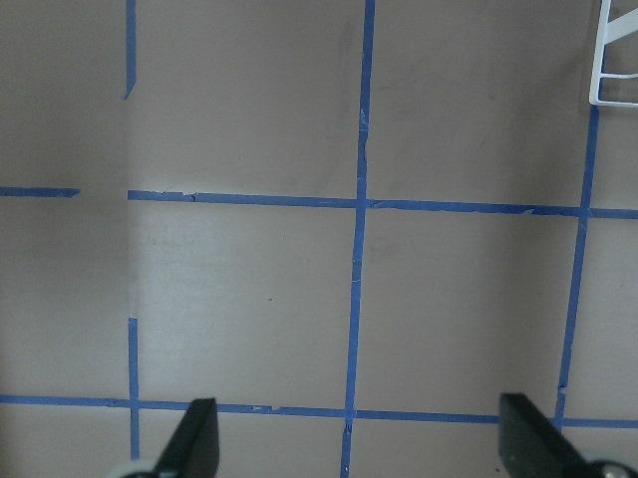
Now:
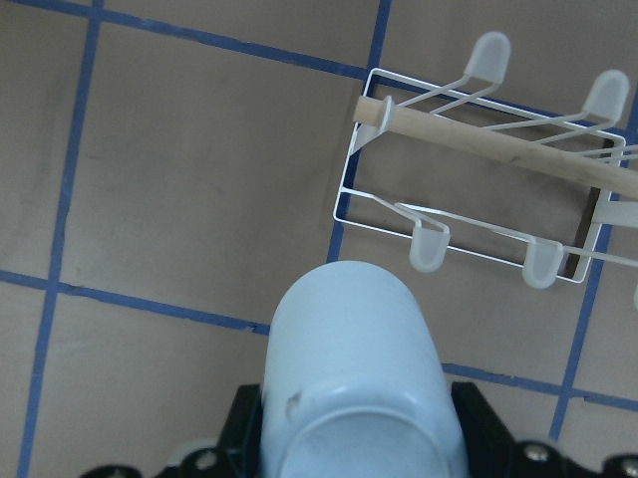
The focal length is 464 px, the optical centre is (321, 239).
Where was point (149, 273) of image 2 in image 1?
[439, 178]
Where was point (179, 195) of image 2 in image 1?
[458, 107]
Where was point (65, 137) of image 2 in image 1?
[358, 76]
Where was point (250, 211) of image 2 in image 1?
[519, 110]
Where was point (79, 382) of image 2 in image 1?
[392, 279]
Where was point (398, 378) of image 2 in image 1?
out of view
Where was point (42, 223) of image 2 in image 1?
[347, 151]
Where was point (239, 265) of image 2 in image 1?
[514, 158]
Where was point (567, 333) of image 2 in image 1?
out of view
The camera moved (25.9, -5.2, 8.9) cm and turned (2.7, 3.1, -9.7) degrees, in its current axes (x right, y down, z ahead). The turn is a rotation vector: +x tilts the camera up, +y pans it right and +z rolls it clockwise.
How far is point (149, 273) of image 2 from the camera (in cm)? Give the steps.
Match in image 1: (439, 178)
Lens distortion: small
With the camera's turn undone = (439, 178) rotated by (-2.7, -3.1, 9.7) degrees = (419, 219)
Shift in x = 419 - 149 = 270 px
Pixels from centre = 419 - 321 = 98 px
Depth = (focal length * move right - pixels from centre * move ahead) / shift = (464 * 25.9 - 98 * 8.9) / 270 = (12017.6 - 872.2) / 270 = 11145.4 / 270 = 41.3 cm
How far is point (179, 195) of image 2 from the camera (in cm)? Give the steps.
Match in image 1: (458, 107)
Lens distortion: small
With the camera's turn undone = (458, 107) rotated by (-2.7, -3.1, 9.7) degrees = (448, 154)
Shift in x = 448 - 179 = 269 px
Pixels from centre = 448 - 321 = 127 px
Depth = (focal length * move right - pixels from centre * move ahead) / shift = (464 * 25.9 - 127 * 8.9) / 269 = (12017.6 - 1130.3) / 269 = 10887.3 / 269 = 40.5 cm
